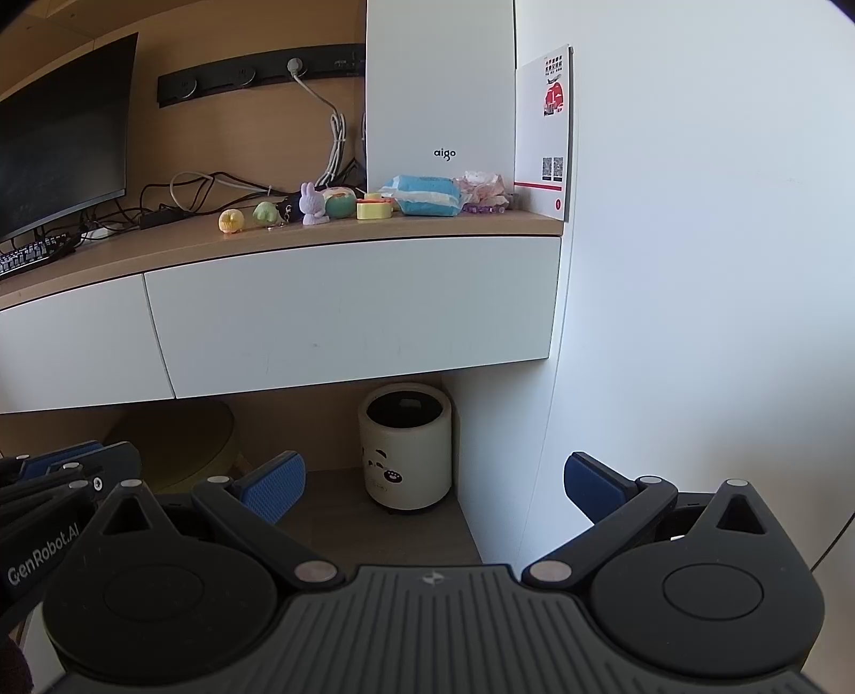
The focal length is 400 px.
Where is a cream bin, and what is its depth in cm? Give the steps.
Location: (406, 449)
Endpoints: (361, 447), (451, 446)
Size in the image = sqrt((451 - 361)**2 + (447 - 446)**2) = 90 px
Actual size ~ 21.8 cm
Distance from the camera = focal length * actual size / size in the image = 400 * 21.8 / 90 = 96.9 cm
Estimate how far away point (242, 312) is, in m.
0.375
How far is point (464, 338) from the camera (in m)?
0.449
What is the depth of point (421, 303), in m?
0.420
